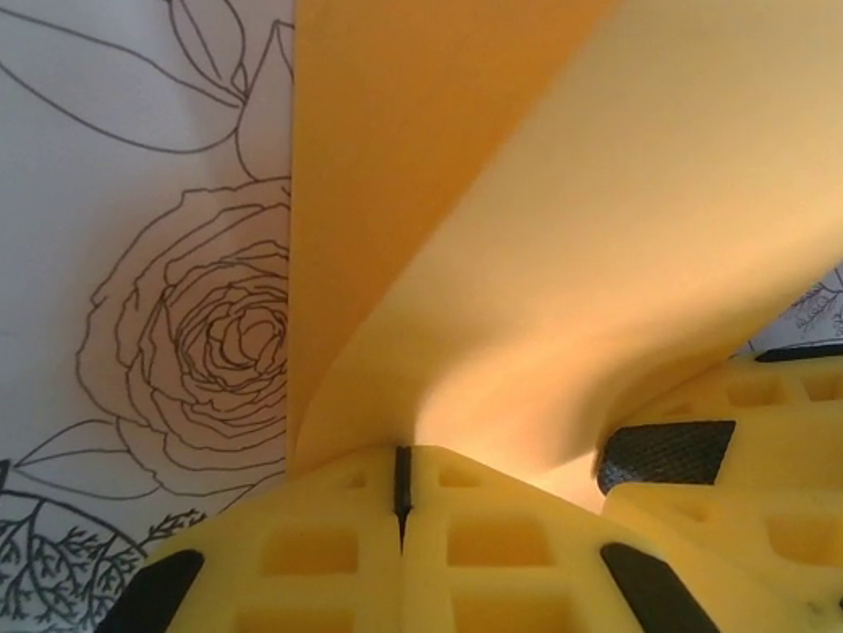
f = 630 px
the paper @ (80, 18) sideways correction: 1.1 inches to the left.
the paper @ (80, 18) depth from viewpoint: 2.1 inches.
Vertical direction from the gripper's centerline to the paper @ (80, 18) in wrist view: Up.
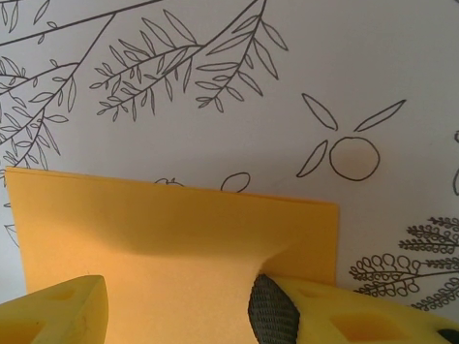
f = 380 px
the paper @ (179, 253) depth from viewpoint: 3.8 inches.
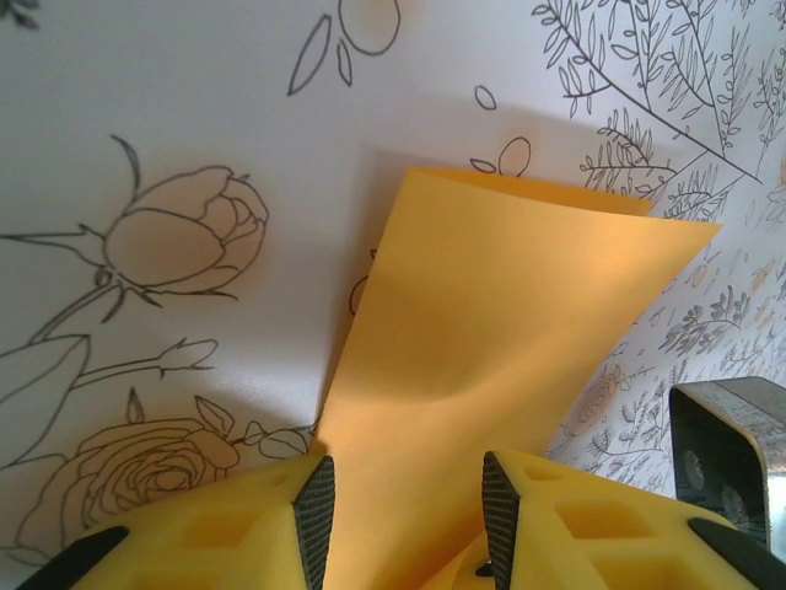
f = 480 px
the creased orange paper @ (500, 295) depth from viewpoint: 3.9 inches.
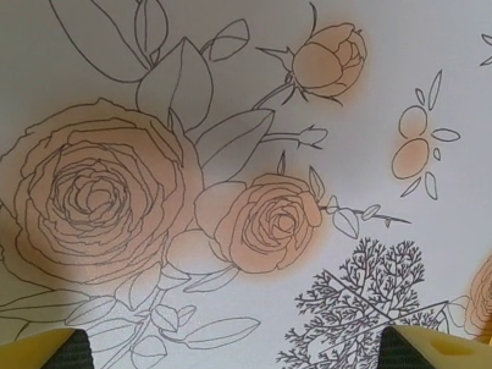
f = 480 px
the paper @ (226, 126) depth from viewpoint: 3.9 inches.
